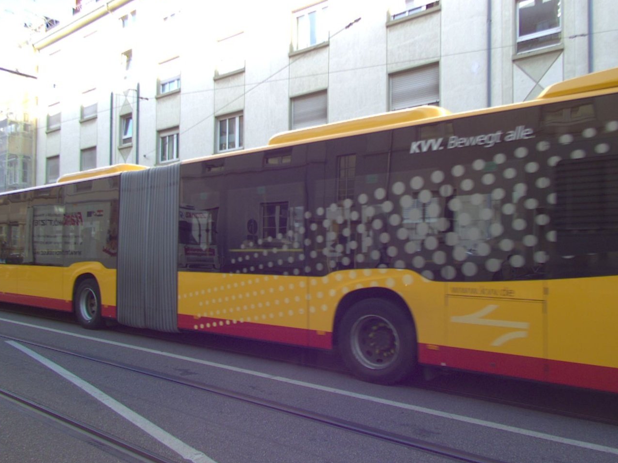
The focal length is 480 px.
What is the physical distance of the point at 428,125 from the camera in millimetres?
5084

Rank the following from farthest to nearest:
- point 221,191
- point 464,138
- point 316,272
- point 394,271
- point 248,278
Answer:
point 221,191
point 248,278
point 316,272
point 394,271
point 464,138

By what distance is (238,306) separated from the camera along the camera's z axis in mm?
6440

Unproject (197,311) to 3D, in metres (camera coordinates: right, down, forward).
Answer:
(-1.64, 1.13, 6.96)

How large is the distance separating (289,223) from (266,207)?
0.55 m

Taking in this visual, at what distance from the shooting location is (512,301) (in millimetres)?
4499

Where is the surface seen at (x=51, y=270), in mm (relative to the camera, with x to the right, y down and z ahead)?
(-5219, 776, 9517)

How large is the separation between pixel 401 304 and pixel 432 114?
2.04 metres

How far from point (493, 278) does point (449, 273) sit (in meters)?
0.41

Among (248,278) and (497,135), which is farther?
(248,278)

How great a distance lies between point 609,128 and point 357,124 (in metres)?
2.57

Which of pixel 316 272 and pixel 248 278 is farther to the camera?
pixel 248 278

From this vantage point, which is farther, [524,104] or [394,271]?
[394,271]

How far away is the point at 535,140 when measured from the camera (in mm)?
4448

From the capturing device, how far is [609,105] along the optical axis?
4143mm

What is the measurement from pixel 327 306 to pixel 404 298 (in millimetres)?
971

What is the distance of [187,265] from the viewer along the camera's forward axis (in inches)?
283

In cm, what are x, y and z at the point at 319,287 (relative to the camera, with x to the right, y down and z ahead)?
(12, 65, 574)

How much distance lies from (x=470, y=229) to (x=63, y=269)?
7.64m

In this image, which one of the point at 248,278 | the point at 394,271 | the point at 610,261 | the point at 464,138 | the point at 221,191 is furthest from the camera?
the point at 221,191

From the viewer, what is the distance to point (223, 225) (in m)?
6.85

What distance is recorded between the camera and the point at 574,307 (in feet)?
13.9

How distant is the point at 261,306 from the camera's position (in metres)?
6.23
